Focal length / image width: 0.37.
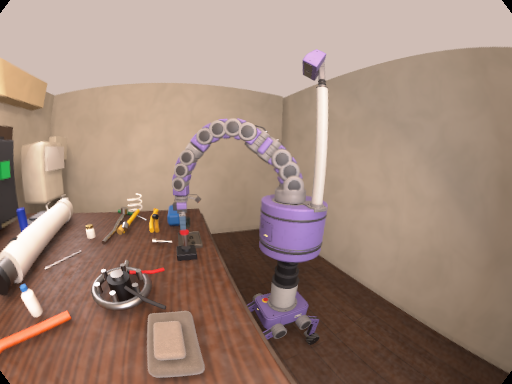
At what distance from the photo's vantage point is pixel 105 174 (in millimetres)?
2165

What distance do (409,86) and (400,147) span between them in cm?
59.5

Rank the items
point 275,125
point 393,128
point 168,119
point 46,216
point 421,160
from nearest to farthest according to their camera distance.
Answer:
point 46,216
point 421,160
point 393,128
point 168,119
point 275,125

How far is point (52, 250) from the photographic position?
2.117ft

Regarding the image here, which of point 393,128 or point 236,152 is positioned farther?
point 236,152

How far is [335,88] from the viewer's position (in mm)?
1974

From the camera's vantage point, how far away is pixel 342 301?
4.882 feet

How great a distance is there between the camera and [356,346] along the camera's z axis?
37.00 inches

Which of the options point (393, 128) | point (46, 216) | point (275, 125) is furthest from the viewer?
point (275, 125)

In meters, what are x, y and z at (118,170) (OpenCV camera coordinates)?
(-2.026, -0.317, 2.246)

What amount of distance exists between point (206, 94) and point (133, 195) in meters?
1.887

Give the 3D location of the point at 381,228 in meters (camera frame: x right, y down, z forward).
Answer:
(1.244, 0.362, 1.554)

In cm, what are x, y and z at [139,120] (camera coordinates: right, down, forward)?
(-169.3, -103.9, 223.4)

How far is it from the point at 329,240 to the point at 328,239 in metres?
0.022

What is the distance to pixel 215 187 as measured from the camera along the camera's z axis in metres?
2.903

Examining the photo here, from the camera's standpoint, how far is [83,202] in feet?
6.758

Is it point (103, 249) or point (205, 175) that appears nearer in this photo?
point (103, 249)

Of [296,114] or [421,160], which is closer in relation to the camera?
[421,160]

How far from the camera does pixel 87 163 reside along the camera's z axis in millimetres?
2002

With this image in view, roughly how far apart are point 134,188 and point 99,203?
0.674 m

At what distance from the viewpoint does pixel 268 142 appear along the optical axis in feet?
2.705

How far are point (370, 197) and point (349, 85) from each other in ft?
4.283

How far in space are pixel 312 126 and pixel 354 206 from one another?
1272 mm
